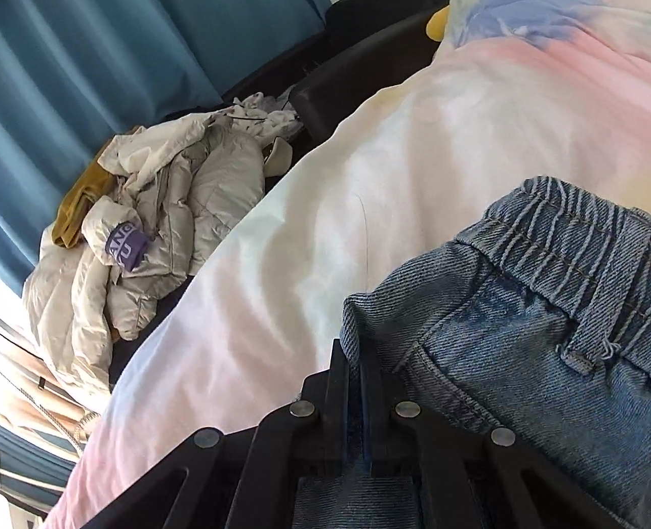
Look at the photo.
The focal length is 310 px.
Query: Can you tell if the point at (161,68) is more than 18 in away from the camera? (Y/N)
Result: Y
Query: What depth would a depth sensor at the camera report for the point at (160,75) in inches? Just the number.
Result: 32.2
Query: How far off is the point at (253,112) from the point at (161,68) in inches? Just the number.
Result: 17.3
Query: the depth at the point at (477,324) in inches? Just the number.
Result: 4.1
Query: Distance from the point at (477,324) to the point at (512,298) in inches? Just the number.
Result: 0.6
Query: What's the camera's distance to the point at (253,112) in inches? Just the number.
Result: 31.6
